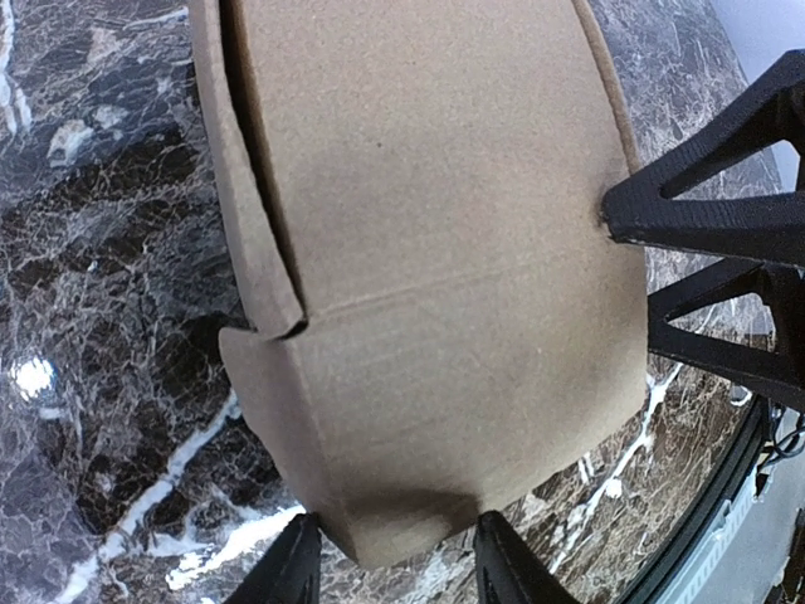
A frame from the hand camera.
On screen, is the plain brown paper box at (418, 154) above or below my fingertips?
above
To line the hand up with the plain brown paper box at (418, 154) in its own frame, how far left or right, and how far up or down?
0.2cm right, 8.1cm up
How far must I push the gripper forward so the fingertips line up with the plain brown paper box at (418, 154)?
2.1cm
